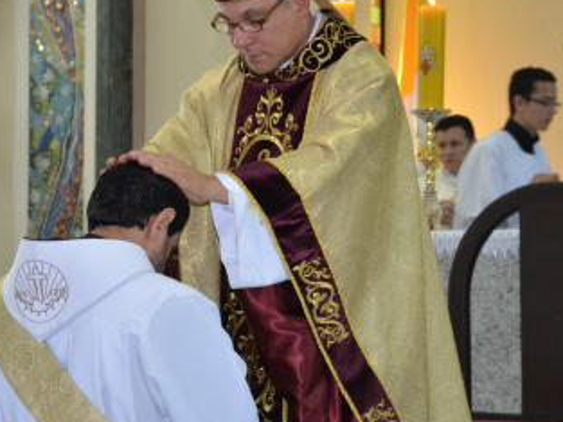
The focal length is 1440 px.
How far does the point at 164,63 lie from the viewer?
8148mm

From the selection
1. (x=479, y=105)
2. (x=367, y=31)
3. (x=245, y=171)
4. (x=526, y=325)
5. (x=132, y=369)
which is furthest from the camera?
(x=479, y=105)

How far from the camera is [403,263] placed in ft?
9.81

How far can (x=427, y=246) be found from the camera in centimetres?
303

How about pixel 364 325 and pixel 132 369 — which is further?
pixel 364 325

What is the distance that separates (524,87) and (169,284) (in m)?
4.82

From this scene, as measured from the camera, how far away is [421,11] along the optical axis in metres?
5.14

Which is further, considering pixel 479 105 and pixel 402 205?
pixel 479 105

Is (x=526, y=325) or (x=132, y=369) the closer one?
(x=132, y=369)

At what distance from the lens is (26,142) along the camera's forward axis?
876 centimetres

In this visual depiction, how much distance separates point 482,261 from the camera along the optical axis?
4.66 metres

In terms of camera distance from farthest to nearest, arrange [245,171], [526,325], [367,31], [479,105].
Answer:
[479,105]
[367,31]
[526,325]
[245,171]

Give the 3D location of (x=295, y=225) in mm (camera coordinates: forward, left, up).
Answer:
(2883, -29, -29)

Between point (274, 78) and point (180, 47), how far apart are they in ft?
16.1

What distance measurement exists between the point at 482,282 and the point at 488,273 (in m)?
0.04

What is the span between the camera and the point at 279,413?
304 centimetres

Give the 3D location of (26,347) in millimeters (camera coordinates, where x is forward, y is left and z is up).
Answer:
(2354, 418, -224)

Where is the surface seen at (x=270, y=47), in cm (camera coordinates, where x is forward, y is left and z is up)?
(315, 2, 36)

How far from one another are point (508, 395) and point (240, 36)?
193cm

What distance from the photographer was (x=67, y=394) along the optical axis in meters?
2.30

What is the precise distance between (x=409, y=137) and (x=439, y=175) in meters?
5.27

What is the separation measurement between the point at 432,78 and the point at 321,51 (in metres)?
1.83

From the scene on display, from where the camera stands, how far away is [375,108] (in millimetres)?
3024
